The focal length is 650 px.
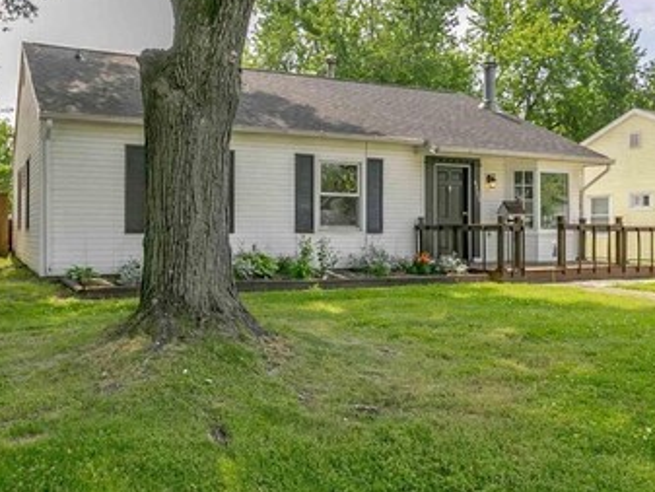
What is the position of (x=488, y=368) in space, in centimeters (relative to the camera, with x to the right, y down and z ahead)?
(123, 92, 492)

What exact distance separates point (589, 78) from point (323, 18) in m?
13.1

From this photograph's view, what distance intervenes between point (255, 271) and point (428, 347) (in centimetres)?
556

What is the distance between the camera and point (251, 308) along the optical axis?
25.3 feet

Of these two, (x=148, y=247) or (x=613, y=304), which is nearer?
(x=148, y=247)

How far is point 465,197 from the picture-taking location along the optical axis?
1382cm

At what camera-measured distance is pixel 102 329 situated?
18.3 feet

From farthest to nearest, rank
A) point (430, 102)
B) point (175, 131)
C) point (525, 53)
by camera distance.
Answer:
point (525, 53)
point (430, 102)
point (175, 131)

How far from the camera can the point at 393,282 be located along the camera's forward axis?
36.9 ft

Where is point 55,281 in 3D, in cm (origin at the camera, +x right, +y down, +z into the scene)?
(-426, 53, 1061)

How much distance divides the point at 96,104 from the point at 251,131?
2.59 meters

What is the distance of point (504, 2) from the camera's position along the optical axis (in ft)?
102

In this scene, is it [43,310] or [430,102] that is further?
[430,102]

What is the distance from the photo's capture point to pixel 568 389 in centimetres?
432

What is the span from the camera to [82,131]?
10732 millimetres

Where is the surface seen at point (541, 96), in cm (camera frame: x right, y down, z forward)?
(1031, -722, 3028)

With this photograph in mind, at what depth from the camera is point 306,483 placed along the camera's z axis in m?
3.01

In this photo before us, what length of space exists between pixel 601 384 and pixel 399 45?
25856 mm

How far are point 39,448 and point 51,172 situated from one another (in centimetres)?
819

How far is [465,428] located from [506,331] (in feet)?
9.45

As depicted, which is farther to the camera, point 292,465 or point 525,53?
point 525,53

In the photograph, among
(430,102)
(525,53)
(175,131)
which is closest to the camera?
(175,131)

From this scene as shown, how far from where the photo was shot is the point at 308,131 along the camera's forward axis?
11.9 meters
